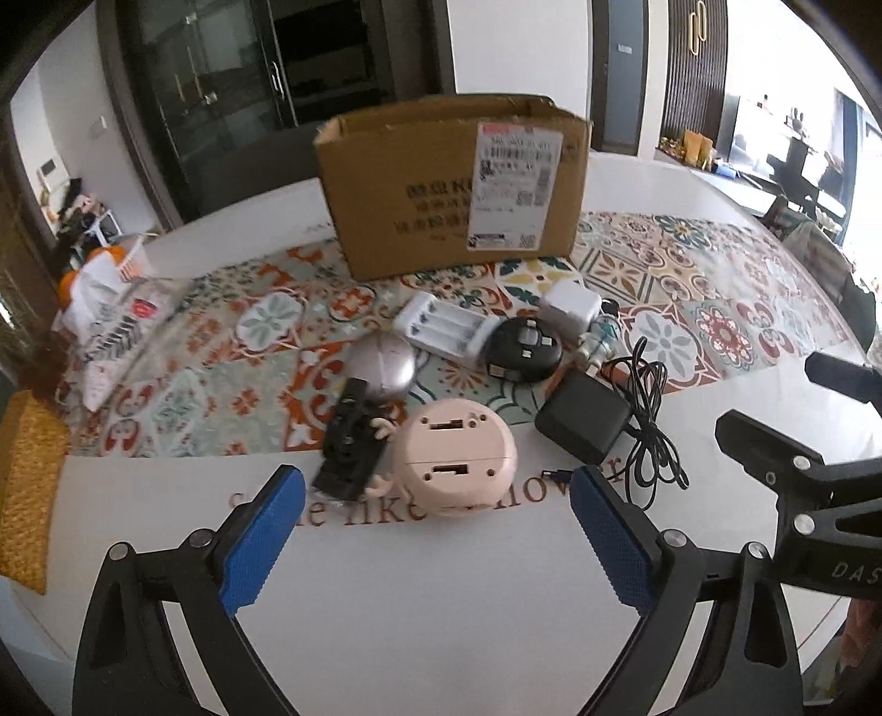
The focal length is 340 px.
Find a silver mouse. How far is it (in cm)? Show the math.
Location: (382, 366)
Edges: (350, 351), (412, 382)
Size in the image = sqrt((412 - 350)**2 + (382 - 351)**2) = 69 px
Actual size ~ 5.1 cm
Depth = focal length * actual size / size in the image = 340 * 5.1 / 69 = 25.1 cm
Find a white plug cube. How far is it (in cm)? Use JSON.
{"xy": [570, 305], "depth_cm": 24.8}
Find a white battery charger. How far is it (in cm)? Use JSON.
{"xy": [441, 325], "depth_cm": 27.6}
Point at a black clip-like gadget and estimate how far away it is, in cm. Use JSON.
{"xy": [349, 440], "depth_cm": 19.5}
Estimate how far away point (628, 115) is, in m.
2.421
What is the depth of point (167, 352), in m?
0.314
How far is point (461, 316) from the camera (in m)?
0.278
